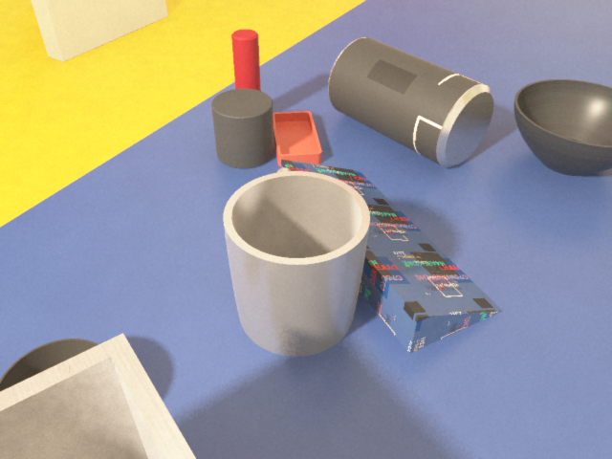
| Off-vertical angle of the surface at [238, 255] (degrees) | 1 |
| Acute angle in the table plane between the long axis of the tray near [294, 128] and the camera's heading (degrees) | 8 |
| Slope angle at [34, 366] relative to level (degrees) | 71 |
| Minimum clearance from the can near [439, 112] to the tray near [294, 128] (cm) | 2 |
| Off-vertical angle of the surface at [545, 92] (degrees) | 20 |
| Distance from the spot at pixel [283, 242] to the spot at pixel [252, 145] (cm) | 12 |
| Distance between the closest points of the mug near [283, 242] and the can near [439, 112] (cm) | 12 |
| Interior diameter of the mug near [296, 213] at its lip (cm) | 6 |
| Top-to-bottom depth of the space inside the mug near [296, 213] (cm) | 6 |
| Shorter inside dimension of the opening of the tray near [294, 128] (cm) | 3 |
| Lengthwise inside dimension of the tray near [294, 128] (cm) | 6 |
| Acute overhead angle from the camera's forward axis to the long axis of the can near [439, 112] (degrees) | 43 |
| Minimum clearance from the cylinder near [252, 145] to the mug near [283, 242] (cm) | 8 |
